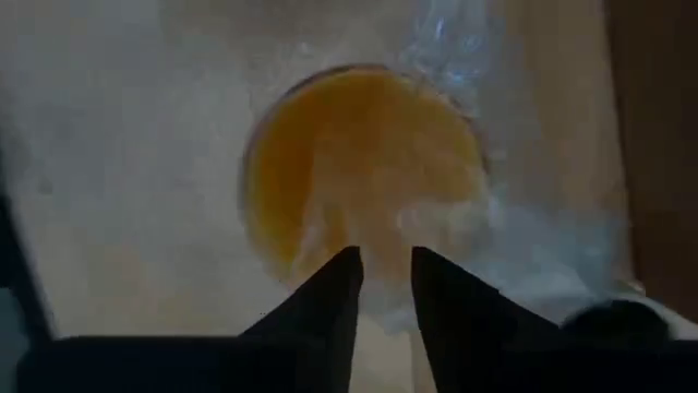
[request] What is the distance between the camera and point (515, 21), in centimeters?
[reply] 20.7
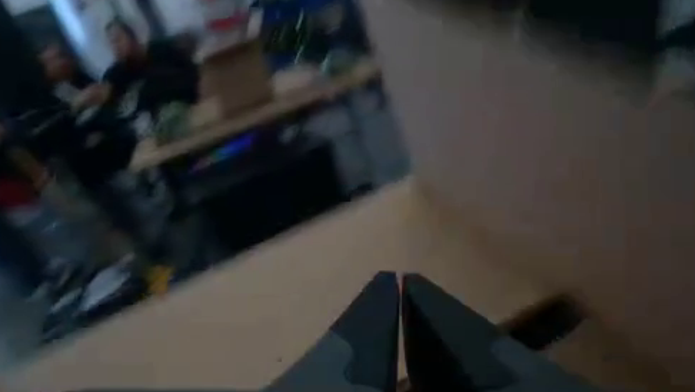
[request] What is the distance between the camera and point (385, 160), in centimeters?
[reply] 286.4
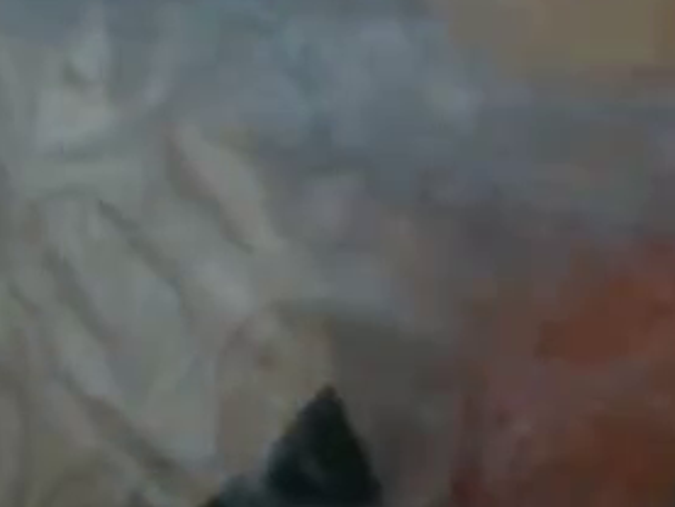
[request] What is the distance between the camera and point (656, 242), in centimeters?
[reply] 29.6
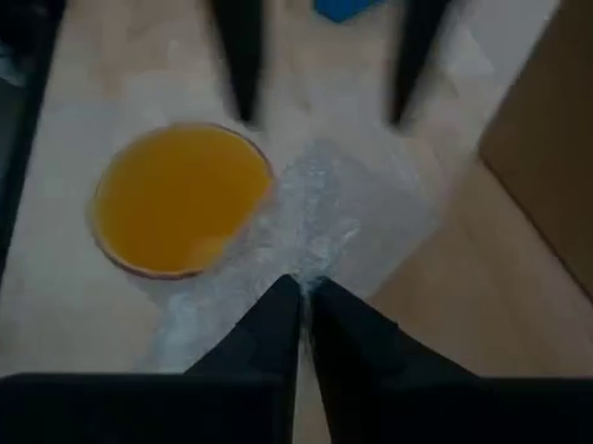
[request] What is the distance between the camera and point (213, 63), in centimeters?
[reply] 39.8
